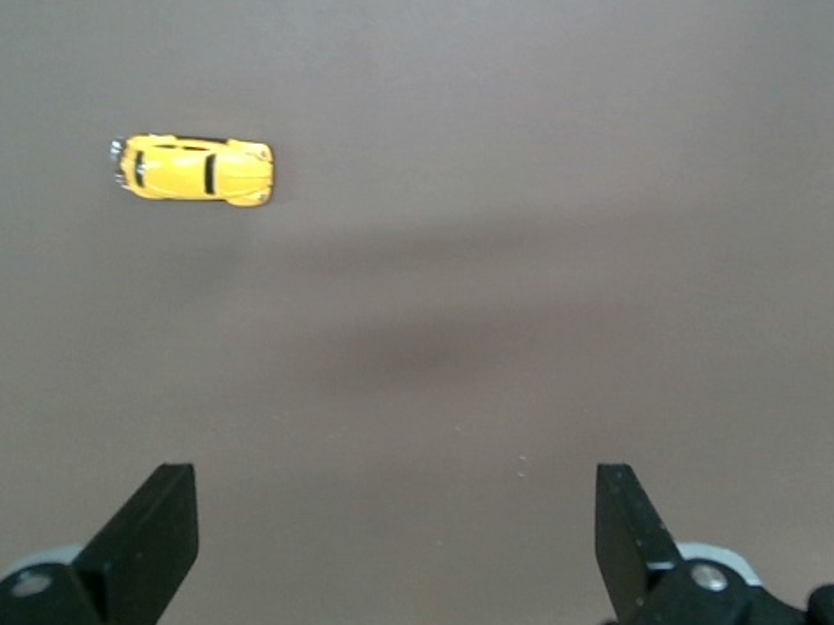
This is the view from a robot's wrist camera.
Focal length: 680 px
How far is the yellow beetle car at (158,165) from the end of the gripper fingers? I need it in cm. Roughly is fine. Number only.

38

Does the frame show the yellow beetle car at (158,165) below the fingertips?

no

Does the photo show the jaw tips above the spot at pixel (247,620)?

yes

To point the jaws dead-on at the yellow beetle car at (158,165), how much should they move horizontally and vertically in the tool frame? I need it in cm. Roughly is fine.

left: 19, up: 7

